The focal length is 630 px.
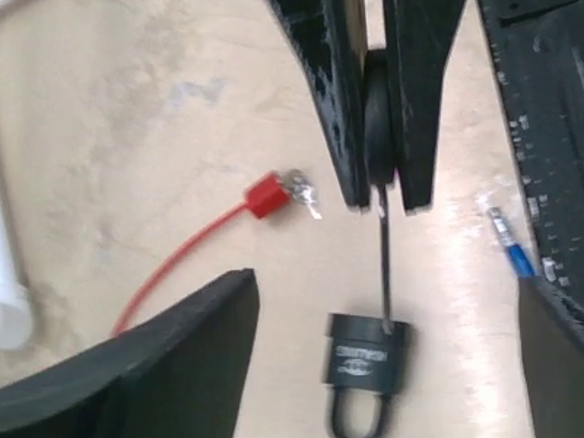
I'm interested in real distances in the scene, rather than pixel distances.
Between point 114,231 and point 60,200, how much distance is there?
7.3 cm

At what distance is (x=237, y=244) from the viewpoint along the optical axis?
0.521 metres

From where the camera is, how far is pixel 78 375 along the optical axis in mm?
94

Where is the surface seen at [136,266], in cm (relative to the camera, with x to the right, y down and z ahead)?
(-12.4, 3.8, 55.5)

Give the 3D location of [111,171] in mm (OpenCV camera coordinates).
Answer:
(-157, -44, 601)

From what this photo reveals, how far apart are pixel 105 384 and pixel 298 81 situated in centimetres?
48.1

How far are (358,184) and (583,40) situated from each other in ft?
1.310

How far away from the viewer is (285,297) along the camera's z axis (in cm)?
48.8

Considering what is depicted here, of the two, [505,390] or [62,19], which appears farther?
[62,19]

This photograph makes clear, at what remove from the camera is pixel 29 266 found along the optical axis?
0.602 meters

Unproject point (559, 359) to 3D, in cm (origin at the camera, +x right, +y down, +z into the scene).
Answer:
(4.4, 2.4, 9.9)

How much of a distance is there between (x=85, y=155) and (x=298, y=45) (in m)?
0.548

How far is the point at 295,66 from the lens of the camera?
55.5cm

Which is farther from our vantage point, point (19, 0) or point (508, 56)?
point (19, 0)

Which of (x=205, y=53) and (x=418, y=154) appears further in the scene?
(x=205, y=53)

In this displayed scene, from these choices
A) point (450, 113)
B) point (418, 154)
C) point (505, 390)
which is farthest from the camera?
point (450, 113)

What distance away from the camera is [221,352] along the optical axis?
0.126m

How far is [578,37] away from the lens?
0.444m

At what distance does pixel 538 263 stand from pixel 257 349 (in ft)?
0.705

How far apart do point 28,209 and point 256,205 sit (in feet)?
0.814

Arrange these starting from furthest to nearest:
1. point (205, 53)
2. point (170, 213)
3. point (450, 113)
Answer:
1. point (205, 53)
2. point (170, 213)
3. point (450, 113)

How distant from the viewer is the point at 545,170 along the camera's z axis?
427 mm

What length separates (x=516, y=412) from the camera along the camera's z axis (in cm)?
39.2
